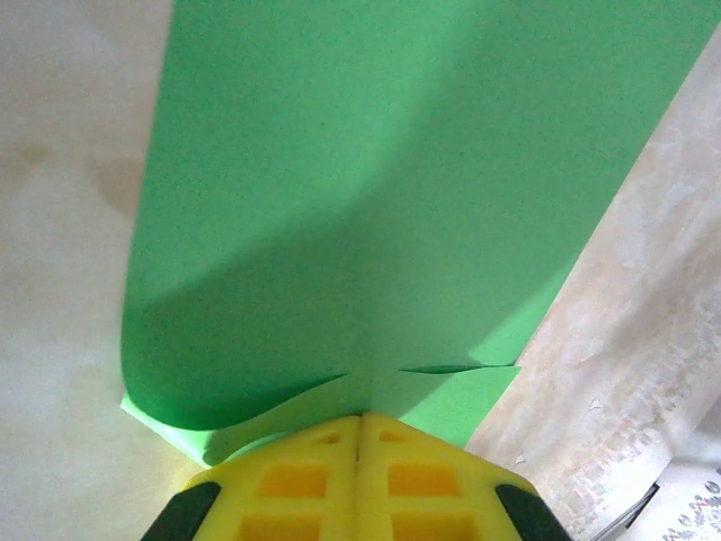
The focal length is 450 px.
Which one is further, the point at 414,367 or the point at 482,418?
the point at 482,418

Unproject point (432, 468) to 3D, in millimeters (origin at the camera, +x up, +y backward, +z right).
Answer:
(-31, -70, 13)

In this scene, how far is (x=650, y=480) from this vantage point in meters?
0.497

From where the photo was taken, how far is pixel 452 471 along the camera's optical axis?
6.8 cm

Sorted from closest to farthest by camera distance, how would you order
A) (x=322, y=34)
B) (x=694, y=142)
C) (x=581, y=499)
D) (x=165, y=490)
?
(x=322, y=34)
(x=165, y=490)
(x=694, y=142)
(x=581, y=499)

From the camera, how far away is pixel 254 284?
61 mm

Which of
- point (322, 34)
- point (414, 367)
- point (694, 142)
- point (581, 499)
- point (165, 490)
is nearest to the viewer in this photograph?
point (322, 34)

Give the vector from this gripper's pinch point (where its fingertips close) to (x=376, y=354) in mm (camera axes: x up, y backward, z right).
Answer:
(19, 10, 4)

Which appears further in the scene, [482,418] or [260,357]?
[482,418]

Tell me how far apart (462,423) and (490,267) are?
5.2cm

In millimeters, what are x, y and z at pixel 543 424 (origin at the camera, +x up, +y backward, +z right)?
(-57, -166, 72)

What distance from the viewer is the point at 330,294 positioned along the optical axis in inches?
2.75

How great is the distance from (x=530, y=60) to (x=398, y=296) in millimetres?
44

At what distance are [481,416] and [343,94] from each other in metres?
0.104

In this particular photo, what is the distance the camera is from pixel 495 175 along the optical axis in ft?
0.257

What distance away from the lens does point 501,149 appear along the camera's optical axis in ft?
0.249

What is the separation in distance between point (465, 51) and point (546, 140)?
0.098ft

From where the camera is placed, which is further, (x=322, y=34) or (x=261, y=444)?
(x=261, y=444)

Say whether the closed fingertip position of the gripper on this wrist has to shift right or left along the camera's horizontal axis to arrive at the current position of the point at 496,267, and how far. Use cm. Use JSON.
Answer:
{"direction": "right", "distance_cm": 2.9}

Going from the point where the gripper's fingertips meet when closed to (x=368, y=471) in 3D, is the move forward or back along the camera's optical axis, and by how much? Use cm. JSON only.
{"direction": "back", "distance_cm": 2.7}

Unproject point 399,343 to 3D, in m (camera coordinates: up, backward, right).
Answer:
(-0.013, -0.086, 0.009)

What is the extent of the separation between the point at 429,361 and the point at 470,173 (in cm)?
4.2

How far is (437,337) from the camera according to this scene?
0.306ft

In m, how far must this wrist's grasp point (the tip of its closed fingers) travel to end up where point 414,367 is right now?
0.019

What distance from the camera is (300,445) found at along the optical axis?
75 millimetres

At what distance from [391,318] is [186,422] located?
0.038m

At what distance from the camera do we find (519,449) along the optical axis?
0.164 metres
